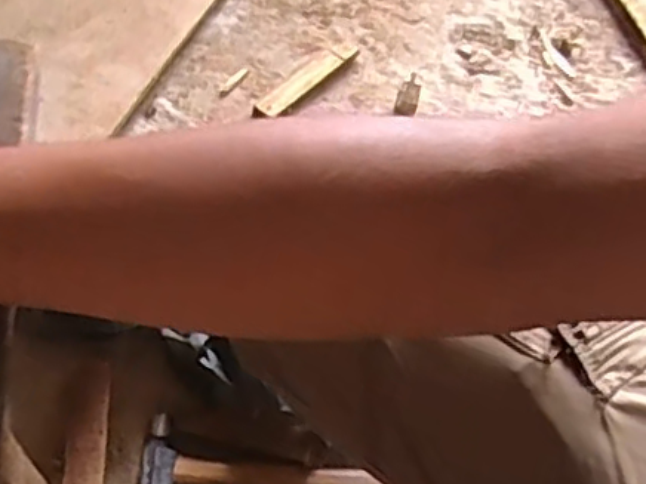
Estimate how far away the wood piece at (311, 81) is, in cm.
88.4
